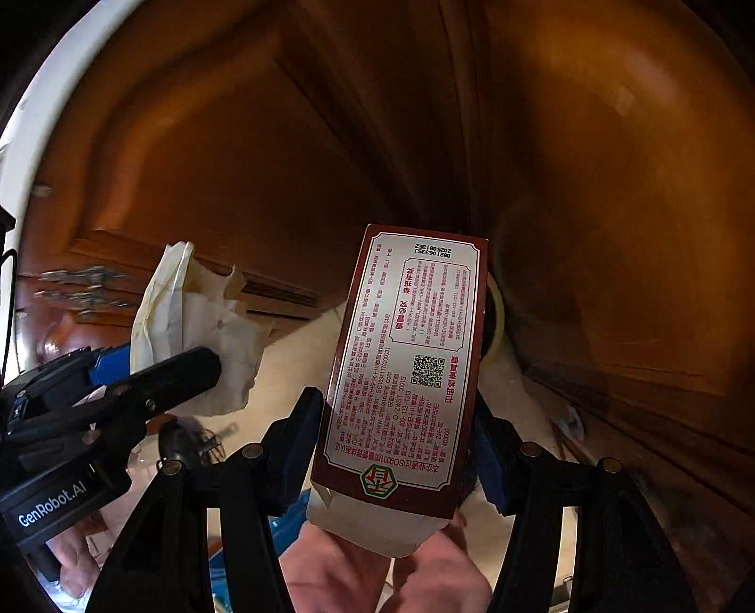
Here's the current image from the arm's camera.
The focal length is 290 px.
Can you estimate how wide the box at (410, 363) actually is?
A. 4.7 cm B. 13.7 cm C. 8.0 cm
A. 4.7 cm

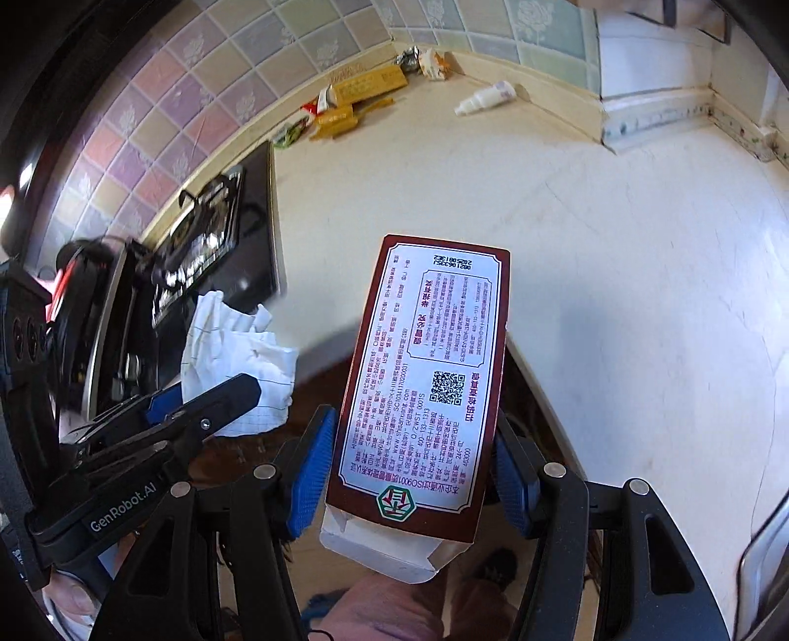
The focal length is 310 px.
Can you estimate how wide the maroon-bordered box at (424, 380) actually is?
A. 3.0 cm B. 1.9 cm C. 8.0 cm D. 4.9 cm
D. 4.9 cm

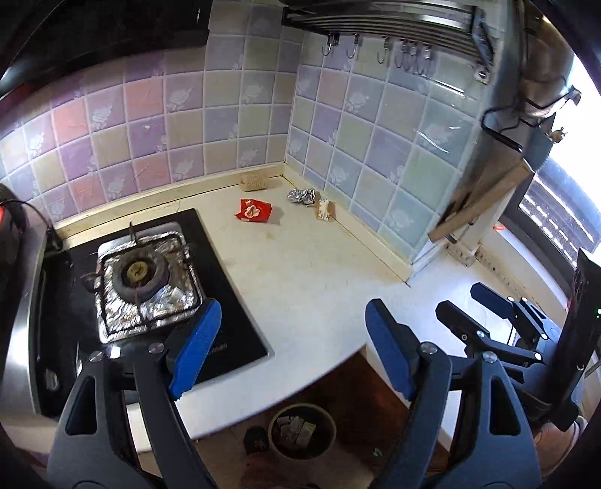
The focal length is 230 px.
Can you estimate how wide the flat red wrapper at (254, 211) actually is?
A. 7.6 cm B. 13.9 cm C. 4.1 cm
A. 7.6 cm

